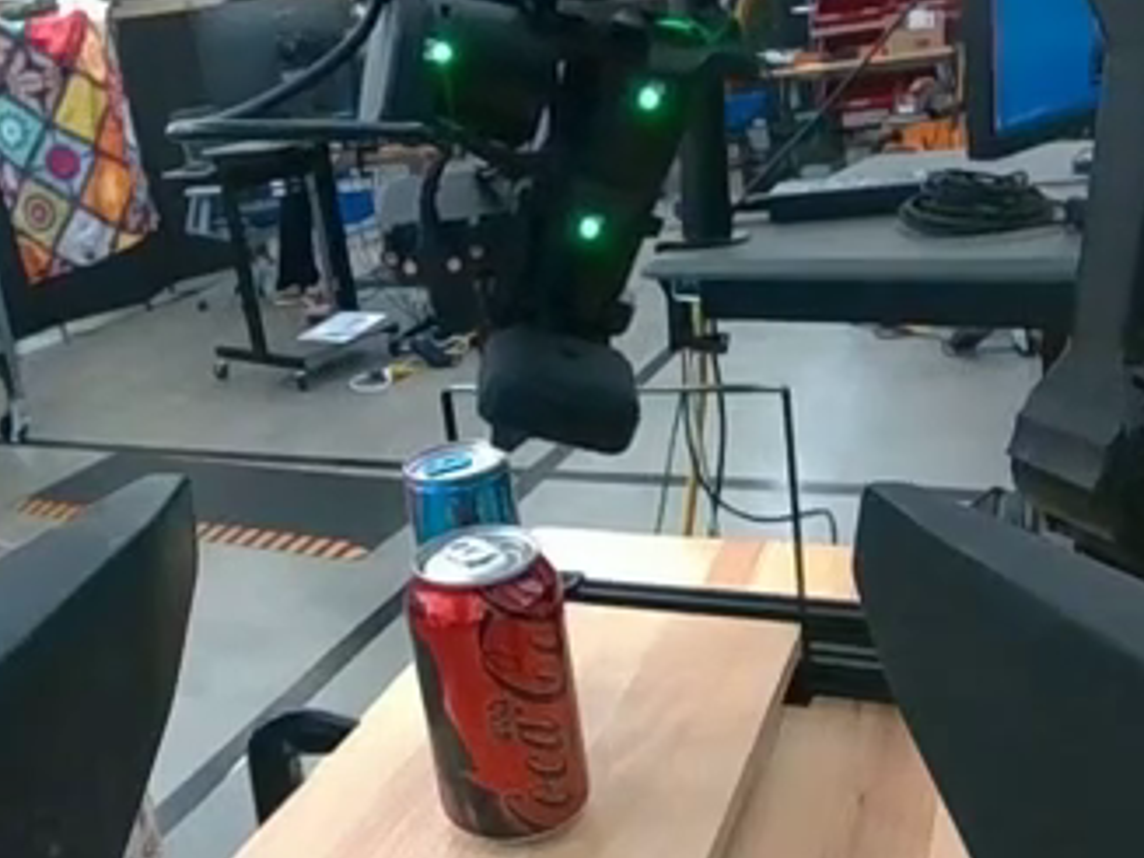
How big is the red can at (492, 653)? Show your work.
Actual span ≈ 13.1 cm
Opposite edges: (475, 526), (519, 838)
Span in pixels = sqrt((519 - 475)^2 + (838 - 526)^2) = 315 px
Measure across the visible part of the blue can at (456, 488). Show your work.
Actual span ≈ 5.0 cm
Opposite edges: (408, 499), (511, 476)
Span in pixels = sqrt((511 - 408)^2 + (499 - 476)^2) = 106 px
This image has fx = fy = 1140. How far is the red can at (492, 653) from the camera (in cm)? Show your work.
Depth = focal length * actual span / span in pixels = 1140 * 13.1 / 315 = 47.4 cm
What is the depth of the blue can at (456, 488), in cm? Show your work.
Depth = focal length * actual span / span in pixels = 1140 * 5.0 / 106 = 53.8 cm
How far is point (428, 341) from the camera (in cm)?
466.9
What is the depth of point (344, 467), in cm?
359.5
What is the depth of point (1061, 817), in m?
0.08
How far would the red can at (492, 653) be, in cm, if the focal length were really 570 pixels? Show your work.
Depth = focal length * actual span / span in pixels = 570 * 13.1 / 315 = 23.7 cm
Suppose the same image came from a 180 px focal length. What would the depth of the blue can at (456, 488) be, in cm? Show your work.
Depth = focal length * actual span / span in pixels = 180 * 5.0 / 106 = 8.5 cm
